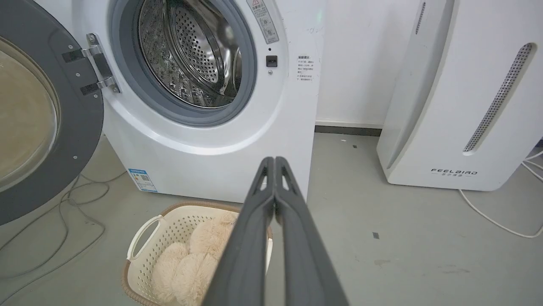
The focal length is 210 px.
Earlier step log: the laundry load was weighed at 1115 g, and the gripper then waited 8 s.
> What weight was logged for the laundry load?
The laundry load was logged at 1115 g.
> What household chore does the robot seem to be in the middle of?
It seems to be doing laundry, moving items between a basket and a washing machine.
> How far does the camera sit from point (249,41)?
Looking through the camera, point (249,41) is about 407 mm away.
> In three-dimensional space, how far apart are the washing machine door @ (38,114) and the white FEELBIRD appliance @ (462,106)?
A straight line from the washing machine door @ (38,114) to the white FEELBIRD appliance @ (462,106) would be 975 mm long.
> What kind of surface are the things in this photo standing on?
They are standing on a smooth grey floor.
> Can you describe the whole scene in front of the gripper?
A white front-loading washing machine stands with its round door open to the left, showing a metal drum. In front of it is a light-coloured basket holding soft, pale peach fabric, with dark gripper fingers beside it. Another white appliance stands to the right, and cables run along the floor.
